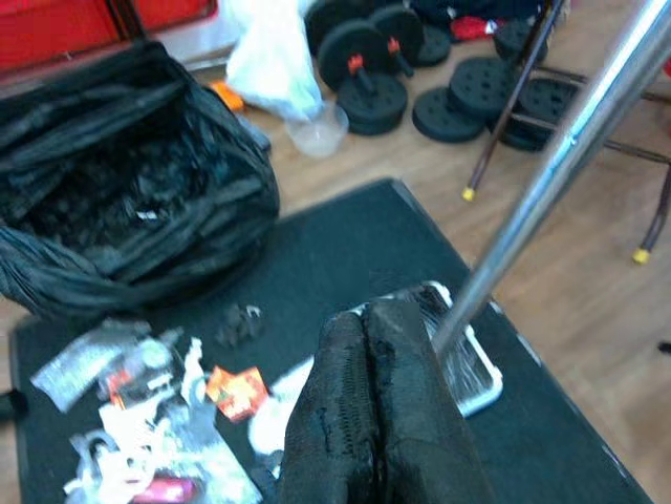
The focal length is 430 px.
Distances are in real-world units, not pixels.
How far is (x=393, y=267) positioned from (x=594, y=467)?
0.507 m

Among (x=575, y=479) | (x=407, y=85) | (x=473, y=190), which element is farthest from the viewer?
(x=407, y=85)

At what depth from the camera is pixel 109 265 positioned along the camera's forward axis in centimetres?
69.9

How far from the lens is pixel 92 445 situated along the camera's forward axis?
0.707 meters

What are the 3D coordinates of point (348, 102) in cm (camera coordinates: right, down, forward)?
(2.5, -39.9, 114.1)

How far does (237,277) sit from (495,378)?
53.8 cm

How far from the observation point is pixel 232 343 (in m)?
0.817

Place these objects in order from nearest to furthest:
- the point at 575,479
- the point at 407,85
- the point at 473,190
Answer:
the point at 575,479
the point at 473,190
the point at 407,85

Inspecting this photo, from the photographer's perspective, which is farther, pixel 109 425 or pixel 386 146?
pixel 386 146

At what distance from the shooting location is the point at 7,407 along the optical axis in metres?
0.733

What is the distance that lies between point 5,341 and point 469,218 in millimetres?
1025

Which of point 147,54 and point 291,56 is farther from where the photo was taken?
point 291,56

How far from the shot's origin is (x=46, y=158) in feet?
2.402

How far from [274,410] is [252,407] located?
0.043 m

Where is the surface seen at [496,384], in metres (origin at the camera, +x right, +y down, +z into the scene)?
(0.273, 0.233, 0.735)

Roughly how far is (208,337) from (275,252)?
9.12 inches

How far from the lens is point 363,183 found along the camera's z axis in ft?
3.491

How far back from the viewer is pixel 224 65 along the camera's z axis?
1.285m

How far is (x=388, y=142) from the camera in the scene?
1150 millimetres

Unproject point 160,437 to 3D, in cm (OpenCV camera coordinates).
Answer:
(-30.2, 31.5, 71.2)

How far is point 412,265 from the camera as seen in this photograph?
3.056 feet

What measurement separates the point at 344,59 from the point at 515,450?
101.9 cm

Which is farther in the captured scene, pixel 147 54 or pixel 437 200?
pixel 437 200
